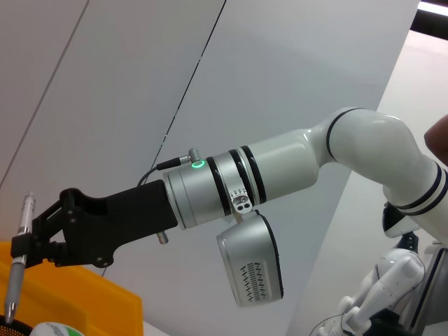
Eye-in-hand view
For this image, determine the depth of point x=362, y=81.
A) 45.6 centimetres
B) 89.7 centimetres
B) 89.7 centimetres
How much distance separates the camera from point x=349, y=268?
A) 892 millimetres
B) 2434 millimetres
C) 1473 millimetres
B) 2434 millimetres
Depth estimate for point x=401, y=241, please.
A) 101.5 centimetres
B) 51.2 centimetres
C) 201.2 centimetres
C) 201.2 centimetres
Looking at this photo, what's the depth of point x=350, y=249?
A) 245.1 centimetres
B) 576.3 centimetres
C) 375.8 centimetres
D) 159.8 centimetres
A) 245.1 centimetres
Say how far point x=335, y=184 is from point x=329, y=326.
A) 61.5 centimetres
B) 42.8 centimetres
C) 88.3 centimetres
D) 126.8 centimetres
D) 126.8 centimetres
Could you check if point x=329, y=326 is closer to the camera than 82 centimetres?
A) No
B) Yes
A) No
